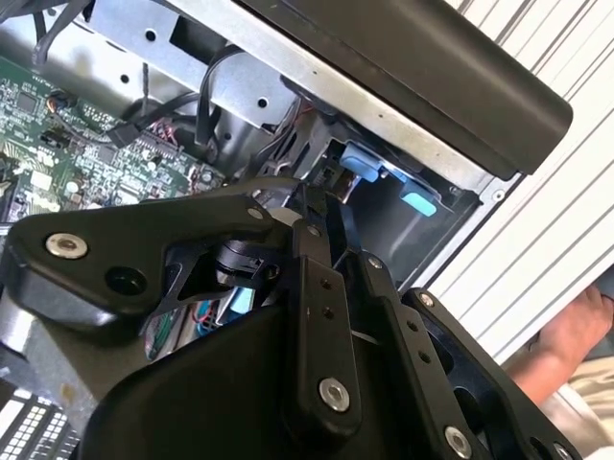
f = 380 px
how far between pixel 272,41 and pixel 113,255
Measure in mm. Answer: 88 millimetres
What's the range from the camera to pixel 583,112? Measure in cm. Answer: 31.2 centimetres
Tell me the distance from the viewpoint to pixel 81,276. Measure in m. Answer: 0.064 metres
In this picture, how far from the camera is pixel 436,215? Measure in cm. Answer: 19.1 centimetres
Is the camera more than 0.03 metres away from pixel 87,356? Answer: yes
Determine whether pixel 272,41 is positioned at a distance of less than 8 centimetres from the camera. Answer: no
